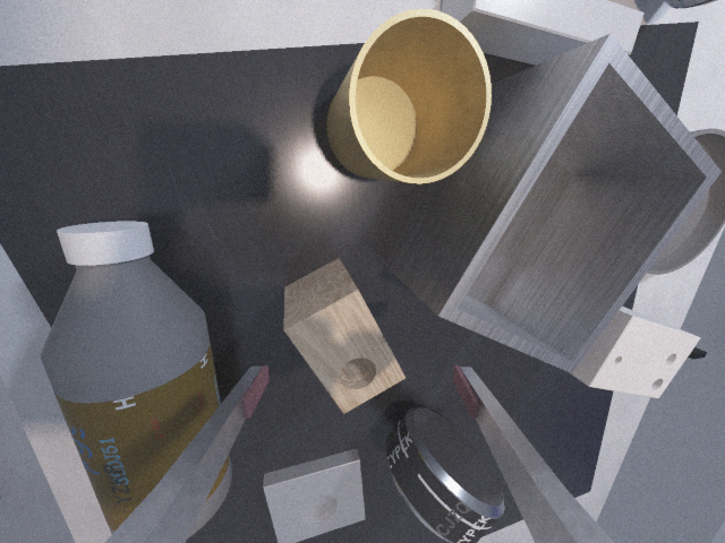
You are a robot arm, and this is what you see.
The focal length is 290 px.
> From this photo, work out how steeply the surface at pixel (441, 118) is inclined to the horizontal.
89°.
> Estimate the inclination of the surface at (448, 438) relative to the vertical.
0°.
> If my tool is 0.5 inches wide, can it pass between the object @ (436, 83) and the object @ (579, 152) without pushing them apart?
Yes.
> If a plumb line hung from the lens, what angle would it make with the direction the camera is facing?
23°.
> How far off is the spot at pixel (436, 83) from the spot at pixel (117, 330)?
7.0 inches.
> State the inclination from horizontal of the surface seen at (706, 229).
82°.
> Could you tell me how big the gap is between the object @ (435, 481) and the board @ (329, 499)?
1.2 inches.
